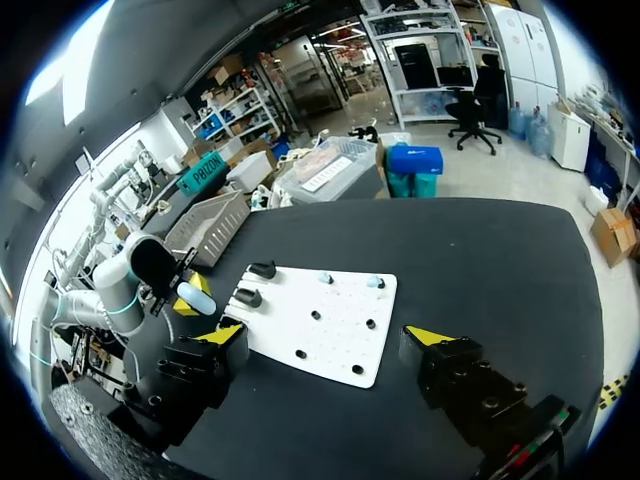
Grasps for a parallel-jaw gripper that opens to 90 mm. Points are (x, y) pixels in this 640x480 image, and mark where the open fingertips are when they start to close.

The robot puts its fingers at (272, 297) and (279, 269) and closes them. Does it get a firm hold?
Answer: No

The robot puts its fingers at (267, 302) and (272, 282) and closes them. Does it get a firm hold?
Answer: No

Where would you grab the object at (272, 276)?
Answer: [[259, 290], [283, 257]]

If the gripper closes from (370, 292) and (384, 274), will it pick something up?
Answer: Yes

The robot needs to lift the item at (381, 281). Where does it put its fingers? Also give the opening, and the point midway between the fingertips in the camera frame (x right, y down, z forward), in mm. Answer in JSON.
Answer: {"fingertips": [[371, 295], [381, 270]], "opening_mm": 43, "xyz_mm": [73, 44, 287]}

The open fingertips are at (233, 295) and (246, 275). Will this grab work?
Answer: No

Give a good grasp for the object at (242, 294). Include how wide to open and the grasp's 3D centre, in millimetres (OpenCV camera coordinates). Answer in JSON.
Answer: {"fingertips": [[246, 312], [259, 289]], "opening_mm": 48, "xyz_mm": [-126, 87, 348]}

